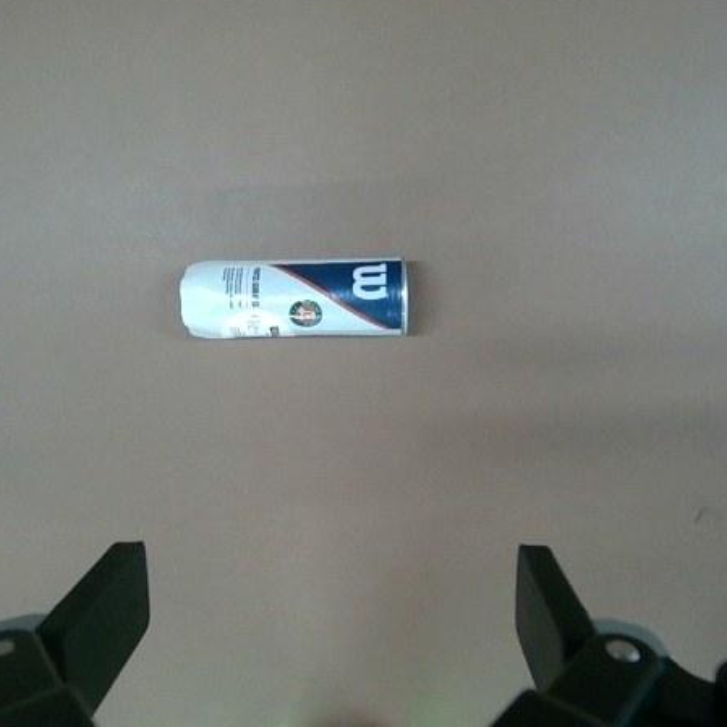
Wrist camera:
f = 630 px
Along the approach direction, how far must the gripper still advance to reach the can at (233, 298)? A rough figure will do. approximately 42cm
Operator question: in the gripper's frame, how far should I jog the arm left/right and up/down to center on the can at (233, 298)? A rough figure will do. left by 12cm and up by 7cm
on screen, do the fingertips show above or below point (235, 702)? above
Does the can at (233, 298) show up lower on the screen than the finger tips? no
